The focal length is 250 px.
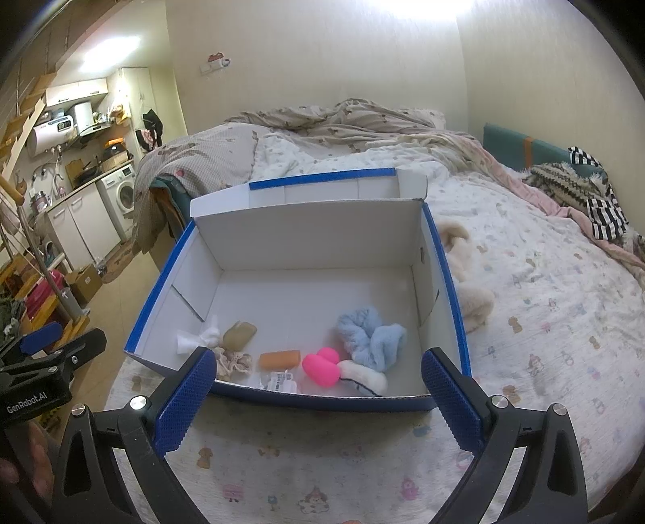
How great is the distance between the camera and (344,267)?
387 mm

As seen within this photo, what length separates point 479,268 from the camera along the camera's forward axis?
38.7cm

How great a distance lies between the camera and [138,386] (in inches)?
11.07

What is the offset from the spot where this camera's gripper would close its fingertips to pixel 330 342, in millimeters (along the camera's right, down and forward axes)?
(12, 43, 182)

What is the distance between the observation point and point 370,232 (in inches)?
13.01

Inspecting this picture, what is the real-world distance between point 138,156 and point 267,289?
10.614ft

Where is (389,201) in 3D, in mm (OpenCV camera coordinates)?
(86, -97, 291)

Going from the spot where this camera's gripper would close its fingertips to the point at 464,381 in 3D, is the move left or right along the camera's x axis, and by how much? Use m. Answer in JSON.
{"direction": "right", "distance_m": 0.052}

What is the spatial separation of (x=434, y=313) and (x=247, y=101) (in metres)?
1.785

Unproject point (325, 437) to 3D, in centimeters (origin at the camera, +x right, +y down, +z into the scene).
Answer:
(0.5, 17.0, 22.8)

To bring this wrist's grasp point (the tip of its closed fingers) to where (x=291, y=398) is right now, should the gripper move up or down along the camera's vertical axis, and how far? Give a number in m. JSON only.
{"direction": "down", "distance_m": 0.059}

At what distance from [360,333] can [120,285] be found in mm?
2014

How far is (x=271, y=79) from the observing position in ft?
4.082

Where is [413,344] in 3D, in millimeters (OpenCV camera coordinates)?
(117, 81, 290)

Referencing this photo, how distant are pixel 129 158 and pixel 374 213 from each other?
3320 mm

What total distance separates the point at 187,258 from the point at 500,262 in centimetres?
54.7

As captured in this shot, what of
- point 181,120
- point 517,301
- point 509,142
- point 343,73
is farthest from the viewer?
point 181,120

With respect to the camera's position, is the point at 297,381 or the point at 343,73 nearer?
the point at 297,381

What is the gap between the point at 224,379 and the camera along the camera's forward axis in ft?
0.896

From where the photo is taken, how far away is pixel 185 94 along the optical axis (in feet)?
4.107

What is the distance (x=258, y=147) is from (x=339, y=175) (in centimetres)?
69.8

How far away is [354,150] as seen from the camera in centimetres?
122.0

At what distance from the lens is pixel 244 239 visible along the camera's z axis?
36.3 centimetres

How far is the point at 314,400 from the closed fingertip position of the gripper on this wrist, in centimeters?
7.8

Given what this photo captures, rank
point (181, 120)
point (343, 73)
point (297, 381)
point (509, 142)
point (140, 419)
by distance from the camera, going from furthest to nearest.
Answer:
point (181, 120) → point (343, 73) → point (509, 142) → point (297, 381) → point (140, 419)

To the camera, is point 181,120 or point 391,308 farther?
point 181,120

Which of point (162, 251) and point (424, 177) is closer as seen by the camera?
point (424, 177)
